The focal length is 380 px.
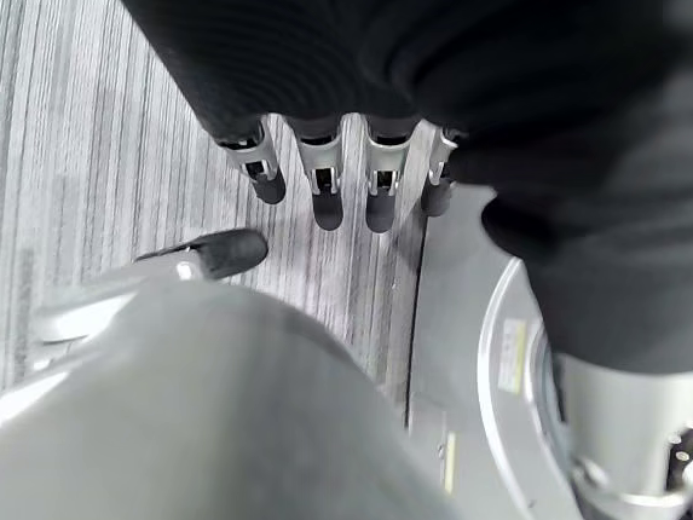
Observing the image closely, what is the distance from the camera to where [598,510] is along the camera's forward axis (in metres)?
0.104

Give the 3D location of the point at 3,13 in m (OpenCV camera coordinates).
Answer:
(-0.423, -0.303, 0.489)

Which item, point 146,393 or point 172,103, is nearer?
point 146,393

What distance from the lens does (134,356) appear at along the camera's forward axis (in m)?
0.187

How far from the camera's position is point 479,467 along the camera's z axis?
48.1 centimetres

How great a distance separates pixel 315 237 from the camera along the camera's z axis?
600 millimetres

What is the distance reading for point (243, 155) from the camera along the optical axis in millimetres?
139

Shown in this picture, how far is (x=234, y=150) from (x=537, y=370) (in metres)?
0.426

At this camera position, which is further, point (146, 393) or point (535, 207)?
point (146, 393)

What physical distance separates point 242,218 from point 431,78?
536 mm

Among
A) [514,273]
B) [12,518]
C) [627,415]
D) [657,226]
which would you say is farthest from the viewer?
[514,273]

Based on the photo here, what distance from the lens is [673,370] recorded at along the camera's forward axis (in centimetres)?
7.1

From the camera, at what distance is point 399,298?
25.21 inches

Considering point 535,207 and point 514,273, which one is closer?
point 535,207

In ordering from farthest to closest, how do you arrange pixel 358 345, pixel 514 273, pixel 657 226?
pixel 358 345 > pixel 514 273 > pixel 657 226

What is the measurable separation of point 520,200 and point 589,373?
1.76 inches

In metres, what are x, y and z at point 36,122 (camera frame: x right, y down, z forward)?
(-0.390, -0.172, 0.501)

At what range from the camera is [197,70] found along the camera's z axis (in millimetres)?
80

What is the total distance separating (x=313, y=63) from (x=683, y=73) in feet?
0.183

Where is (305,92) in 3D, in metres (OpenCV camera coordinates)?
(-0.008, -0.035, 0.081)

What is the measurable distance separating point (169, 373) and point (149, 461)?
1.85 inches

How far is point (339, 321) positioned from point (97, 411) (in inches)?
18.35

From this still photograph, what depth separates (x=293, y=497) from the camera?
13.5 centimetres
